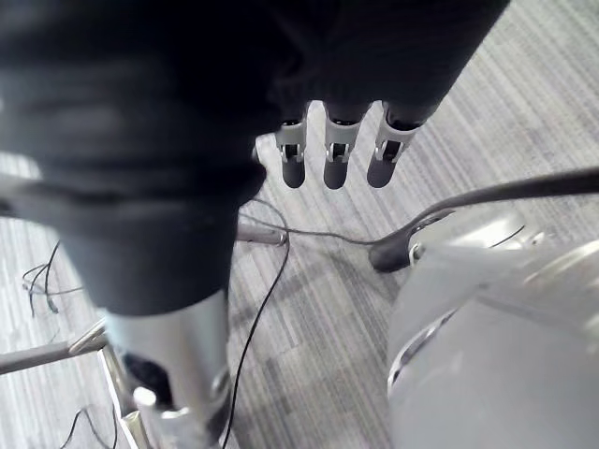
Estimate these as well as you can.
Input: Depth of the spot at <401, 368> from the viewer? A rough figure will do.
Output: 8in
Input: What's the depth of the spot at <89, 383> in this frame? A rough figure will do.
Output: 25in
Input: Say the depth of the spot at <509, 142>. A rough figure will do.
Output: 17in
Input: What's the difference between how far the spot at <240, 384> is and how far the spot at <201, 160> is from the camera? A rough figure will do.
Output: 18in
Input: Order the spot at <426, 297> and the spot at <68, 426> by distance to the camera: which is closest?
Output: the spot at <426, 297>
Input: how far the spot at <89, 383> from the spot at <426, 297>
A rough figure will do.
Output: 30in
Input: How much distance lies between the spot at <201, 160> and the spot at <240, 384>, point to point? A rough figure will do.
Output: 21in
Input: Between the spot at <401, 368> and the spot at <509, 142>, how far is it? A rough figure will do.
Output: 17in
